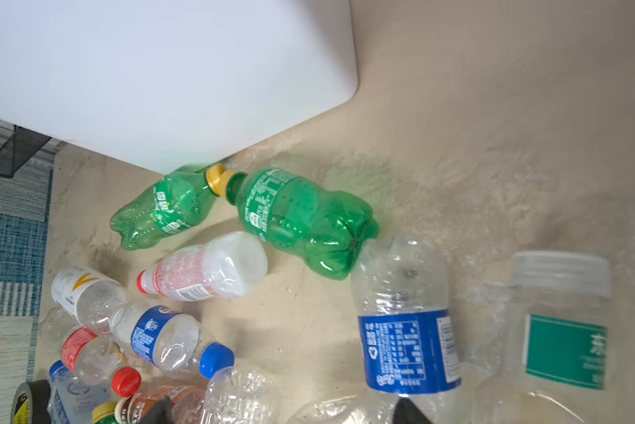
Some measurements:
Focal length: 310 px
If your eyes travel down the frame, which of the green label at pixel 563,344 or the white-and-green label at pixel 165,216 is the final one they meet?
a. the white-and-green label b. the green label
b. the green label
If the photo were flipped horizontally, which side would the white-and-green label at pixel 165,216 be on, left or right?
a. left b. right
b. right
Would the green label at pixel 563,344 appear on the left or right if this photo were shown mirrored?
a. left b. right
a. left
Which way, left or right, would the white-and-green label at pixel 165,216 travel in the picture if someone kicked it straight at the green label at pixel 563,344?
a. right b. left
a. right
